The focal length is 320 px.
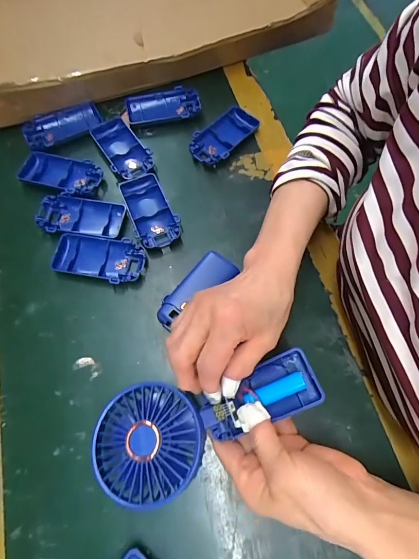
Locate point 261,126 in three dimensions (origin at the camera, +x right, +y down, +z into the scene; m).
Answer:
(0.068, -0.199, 0.420)

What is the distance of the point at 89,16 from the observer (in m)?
0.734

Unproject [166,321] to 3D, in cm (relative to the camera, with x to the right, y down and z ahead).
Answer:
(-4.3, 4.1, 31.8)

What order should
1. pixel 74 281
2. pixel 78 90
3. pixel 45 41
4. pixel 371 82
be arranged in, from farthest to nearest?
pixel 45 41, pixel 78 90, pixel 74 281, pixel 371 82

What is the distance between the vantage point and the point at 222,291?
25.1 cm

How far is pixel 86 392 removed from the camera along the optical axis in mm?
302

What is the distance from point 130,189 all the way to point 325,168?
21.4 cm

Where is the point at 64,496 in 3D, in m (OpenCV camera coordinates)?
(-0.122, 0.183, 0.273)

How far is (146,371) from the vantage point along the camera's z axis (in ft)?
1.019

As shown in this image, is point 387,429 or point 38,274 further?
point 38,274

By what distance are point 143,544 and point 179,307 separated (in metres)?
0.197

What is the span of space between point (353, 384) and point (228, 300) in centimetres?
16.5

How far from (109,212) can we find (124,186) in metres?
0.036

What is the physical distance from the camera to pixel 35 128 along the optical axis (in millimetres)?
414

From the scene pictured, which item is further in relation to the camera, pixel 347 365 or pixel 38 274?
pixel 38 274

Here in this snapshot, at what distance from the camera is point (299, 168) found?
0.978 feet

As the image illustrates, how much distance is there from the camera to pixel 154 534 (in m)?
0.264

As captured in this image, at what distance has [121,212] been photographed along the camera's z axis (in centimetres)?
37.0

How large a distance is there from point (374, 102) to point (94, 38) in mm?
848

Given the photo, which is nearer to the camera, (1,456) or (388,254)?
(388,254)

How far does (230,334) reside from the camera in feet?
0.737

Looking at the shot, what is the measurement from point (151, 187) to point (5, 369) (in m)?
0.242

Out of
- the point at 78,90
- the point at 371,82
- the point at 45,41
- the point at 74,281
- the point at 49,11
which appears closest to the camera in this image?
the point at 371,82
